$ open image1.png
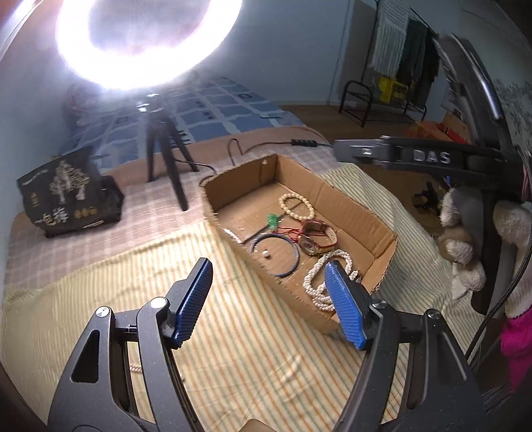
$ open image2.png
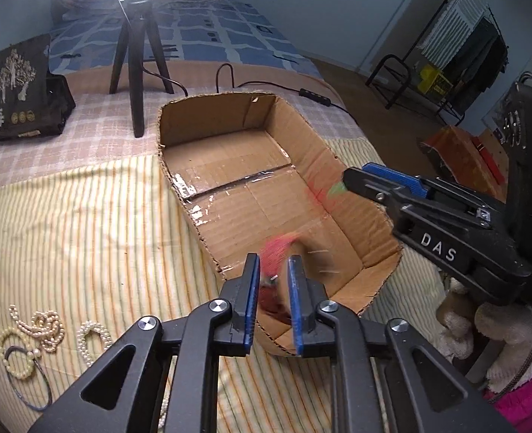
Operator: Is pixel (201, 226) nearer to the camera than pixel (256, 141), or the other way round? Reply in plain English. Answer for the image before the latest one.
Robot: Of pixel (256, 141) and pixel (201, 226), the camera is closer to pixel (201, 226).
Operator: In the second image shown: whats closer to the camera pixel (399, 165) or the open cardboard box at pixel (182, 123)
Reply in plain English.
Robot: Of pixel (399, 165) and the open cardboard box at pixel (182, 123), the shallower in depth is the open cardboard box at pixel (182, 123).
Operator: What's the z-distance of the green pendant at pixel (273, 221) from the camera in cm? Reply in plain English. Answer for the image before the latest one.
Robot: The z-distance from the camera to the green pendant at pixel (273, 221) is 31.9 centimeters.
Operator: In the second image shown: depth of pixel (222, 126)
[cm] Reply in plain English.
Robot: The camera is separated from pixel (222, 126) by 28.0 centimeters.
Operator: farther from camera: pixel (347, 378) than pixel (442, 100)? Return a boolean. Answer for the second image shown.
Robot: false
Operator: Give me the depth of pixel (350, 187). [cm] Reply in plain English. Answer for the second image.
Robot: Pixel (350, 187) sits 16.5 centimeters from the camera.
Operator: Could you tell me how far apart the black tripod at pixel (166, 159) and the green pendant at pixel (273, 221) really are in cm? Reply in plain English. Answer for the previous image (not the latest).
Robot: In the real scene, the black tripod at pixel (166, 159) and the green pendant at pixel (273, 221) are separated by 20.2 centimeters, point to point.
